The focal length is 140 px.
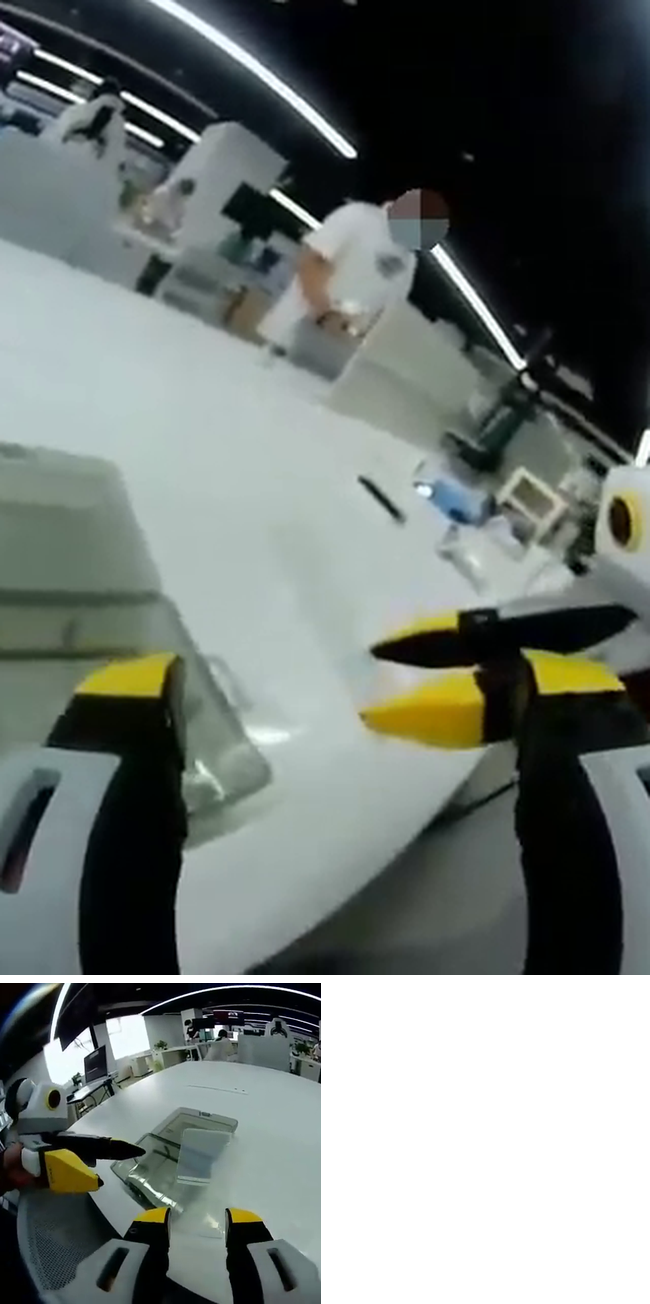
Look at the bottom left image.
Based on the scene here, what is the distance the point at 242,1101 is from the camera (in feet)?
1.342

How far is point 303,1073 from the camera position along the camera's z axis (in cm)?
124.5

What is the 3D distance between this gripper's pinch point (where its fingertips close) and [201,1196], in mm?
107

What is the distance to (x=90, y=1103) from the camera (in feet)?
10.033

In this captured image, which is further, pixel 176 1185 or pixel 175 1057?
pixel 175 1057

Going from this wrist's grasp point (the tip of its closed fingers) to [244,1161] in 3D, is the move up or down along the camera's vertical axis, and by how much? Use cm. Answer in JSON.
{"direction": "up", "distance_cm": 2.2}

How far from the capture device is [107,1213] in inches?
9.68

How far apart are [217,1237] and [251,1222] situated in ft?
0.412

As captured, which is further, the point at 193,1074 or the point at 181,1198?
the point at 193,1074

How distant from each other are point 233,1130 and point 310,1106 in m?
0.424

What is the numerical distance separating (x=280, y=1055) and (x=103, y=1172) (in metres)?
1.384

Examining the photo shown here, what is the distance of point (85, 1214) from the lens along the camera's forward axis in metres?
0.244

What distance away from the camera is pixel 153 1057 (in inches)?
148.88

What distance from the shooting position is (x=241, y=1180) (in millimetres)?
213

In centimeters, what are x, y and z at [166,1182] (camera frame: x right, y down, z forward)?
(0.9, 7.4, 26.1)

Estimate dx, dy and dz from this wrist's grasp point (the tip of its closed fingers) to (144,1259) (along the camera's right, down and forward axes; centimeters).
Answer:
(-5.2, -0.8, -7.4)

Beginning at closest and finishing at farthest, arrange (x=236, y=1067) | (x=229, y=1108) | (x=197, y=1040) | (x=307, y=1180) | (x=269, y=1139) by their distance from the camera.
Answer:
(x=307, y=1180)
(x=269, y=1139)
(x=229, y=1108)
(x=236, y=1067)
(x=197, y=1040)

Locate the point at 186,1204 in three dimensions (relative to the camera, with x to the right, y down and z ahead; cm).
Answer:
(3.9, 10.1, 21.7)

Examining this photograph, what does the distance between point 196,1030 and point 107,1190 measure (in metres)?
4.497

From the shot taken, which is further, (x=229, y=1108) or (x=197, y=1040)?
(x=197, y=1040)

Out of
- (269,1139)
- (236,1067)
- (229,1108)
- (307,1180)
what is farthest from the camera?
(236,1067)

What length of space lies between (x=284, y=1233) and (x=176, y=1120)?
330 millimetres

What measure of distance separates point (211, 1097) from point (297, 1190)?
41.9 cm

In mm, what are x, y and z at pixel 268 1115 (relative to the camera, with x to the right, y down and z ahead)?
(307, -85, 316)

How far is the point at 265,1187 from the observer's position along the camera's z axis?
0.184 meters

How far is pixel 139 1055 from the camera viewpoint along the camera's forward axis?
4152 millimetres

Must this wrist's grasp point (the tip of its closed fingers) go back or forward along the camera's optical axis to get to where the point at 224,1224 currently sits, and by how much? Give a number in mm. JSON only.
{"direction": "forward", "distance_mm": 50}
